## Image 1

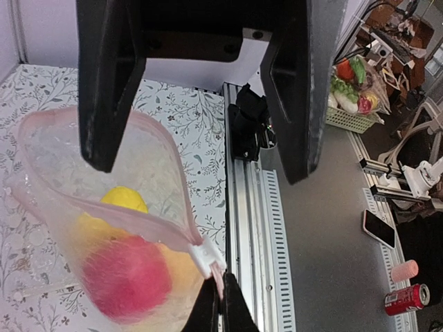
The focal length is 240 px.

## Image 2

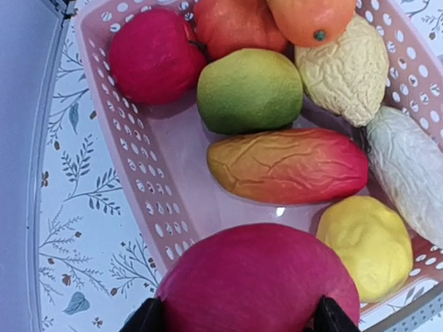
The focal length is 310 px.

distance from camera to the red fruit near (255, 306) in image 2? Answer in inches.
3.1
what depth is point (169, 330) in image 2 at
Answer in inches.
3.3
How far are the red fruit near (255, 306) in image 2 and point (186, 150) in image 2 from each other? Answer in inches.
7.5
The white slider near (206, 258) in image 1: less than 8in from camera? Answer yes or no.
Yes.
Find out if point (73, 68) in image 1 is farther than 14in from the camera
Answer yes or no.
Yes.
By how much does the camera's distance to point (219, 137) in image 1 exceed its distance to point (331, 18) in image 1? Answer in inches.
20.9
